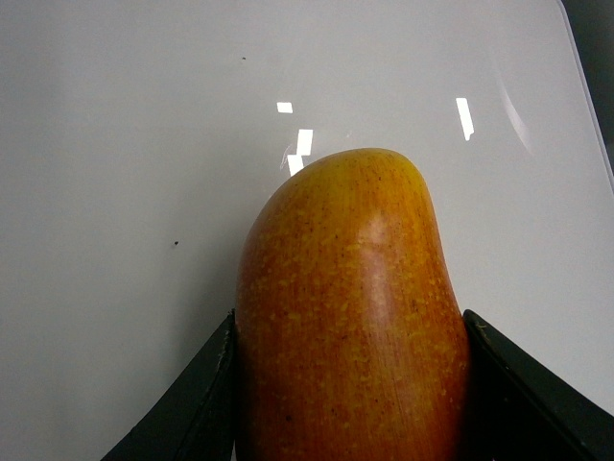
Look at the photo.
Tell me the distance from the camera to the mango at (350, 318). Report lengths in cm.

7.0 cm

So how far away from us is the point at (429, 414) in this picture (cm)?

6.8 cm

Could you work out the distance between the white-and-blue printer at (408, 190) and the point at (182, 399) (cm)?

I can't tell, because I don't see any white-and-blue printer.

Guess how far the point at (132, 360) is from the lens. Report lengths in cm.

11.1 cm

